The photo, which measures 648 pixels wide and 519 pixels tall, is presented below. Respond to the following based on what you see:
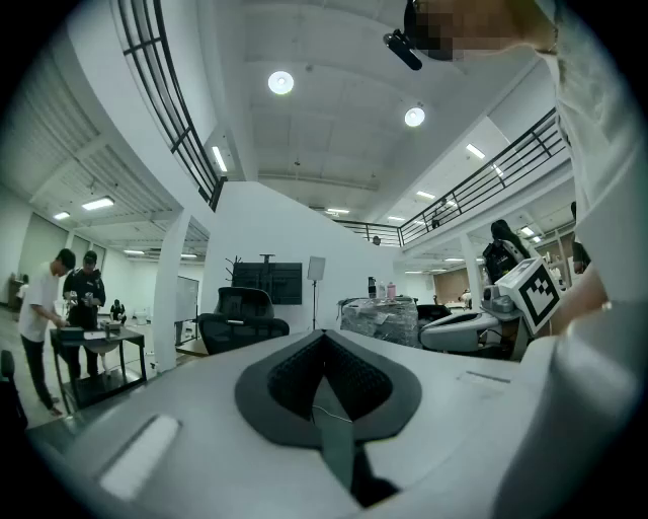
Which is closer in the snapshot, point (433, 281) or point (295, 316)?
point (295, 316)

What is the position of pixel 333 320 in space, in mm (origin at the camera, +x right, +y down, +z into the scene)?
(174, 1183, 2568)

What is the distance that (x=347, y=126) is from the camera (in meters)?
4.144

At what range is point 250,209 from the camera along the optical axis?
115.71 inches

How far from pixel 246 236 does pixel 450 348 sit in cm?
313.1

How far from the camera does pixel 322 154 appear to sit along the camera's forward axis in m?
5.287

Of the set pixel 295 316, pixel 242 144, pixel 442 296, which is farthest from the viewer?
pixel 442 296

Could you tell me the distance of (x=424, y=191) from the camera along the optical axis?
6.076 meters

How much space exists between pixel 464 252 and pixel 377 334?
358.5cm

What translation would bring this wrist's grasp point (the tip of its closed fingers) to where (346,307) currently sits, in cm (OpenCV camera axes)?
(23.8, 52.0, 146.1)

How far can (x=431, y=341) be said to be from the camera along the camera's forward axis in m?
0.150

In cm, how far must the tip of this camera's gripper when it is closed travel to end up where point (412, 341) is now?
155.9

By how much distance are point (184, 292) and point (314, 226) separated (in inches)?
118.38

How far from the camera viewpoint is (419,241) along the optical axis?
448.2cm

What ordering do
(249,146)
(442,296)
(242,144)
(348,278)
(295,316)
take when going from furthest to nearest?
(442,296), (249,146), (242,144), (348,278), (295,316)

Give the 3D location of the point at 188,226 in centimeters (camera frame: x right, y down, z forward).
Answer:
(-296.4, -60.7, 267.9)

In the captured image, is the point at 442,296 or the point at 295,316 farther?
the point at 442,296

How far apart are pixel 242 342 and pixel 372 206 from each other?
27.148 feet

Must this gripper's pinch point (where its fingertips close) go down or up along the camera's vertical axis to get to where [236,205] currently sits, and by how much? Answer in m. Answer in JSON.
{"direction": "up", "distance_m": 1.093}

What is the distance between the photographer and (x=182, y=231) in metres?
1.786

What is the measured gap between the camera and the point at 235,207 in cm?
288.6

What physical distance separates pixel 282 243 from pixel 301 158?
443.1cm

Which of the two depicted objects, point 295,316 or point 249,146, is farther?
point 249,146

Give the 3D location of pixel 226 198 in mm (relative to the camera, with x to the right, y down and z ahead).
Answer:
(-2135, -1228, 2903)

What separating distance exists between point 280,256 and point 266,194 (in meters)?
1.495

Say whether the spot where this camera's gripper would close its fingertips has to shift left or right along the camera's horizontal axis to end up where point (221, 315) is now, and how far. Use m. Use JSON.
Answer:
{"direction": "left", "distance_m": 0.528}

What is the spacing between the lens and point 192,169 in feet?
6.749
